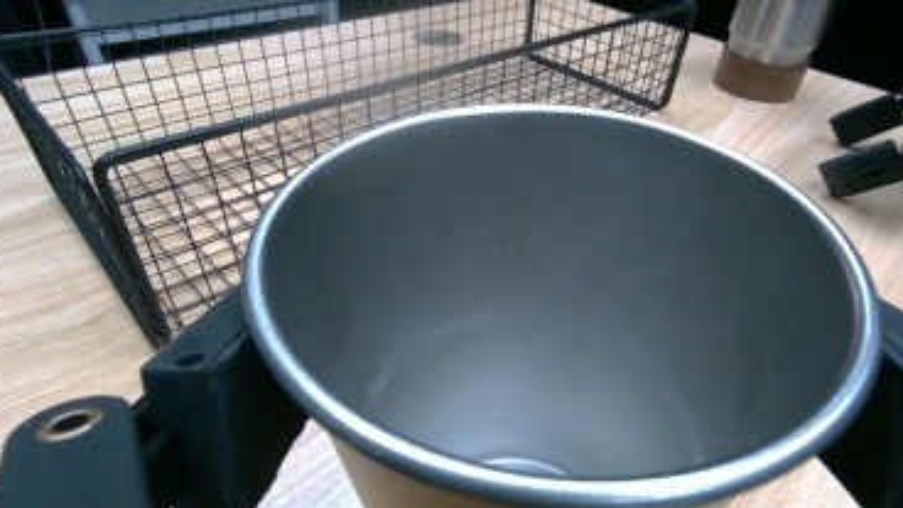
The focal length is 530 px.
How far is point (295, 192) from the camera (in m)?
0.08
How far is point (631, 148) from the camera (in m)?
0.10
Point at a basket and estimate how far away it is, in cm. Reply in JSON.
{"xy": [261, 89], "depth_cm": 39.0}
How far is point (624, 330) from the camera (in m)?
0.11
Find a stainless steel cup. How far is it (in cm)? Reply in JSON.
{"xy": [560, 310], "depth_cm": 12.2}
